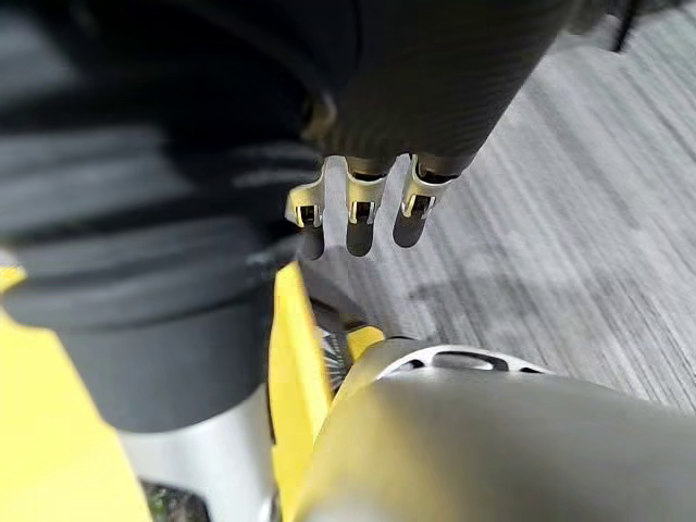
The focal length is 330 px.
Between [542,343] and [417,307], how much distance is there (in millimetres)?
190

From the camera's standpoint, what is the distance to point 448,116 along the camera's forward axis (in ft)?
0.222

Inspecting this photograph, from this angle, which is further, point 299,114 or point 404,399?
point 404,399

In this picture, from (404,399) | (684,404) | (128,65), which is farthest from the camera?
(684,404)

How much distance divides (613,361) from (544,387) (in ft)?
1.598

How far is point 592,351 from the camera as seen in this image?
1.532 ft

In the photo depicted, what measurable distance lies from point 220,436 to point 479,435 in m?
0.060

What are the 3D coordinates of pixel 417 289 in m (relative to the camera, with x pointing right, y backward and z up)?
(0.135, -0.566, -0.029)

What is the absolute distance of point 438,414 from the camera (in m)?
0.094

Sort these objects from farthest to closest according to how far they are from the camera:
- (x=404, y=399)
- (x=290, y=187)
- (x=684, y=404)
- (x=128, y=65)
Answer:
1. (x=684, y=404)
2. (x=404, y=399)
3. (x=290, y=187)
4. (x=128, y=65)

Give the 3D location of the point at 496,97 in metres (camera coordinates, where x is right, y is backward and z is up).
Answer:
(0.032, -0.067, 0.036)

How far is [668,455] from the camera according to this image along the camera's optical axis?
2.44 inches

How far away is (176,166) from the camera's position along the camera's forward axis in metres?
0.042

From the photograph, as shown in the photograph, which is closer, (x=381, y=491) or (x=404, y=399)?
(x=381, y=491)

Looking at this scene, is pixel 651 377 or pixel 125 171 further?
pixel 651 377

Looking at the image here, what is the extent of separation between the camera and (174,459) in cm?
6.2

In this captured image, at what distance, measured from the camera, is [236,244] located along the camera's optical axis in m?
0.053

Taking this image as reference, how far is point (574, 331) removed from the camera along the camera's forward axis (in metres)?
0.479

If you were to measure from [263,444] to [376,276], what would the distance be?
1.735 ft

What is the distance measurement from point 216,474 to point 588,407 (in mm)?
92

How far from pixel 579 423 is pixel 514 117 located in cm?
64.5

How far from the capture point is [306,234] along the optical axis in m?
0.146

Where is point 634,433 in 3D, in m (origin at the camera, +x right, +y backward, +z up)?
(0.065, -0.071, -0.035)
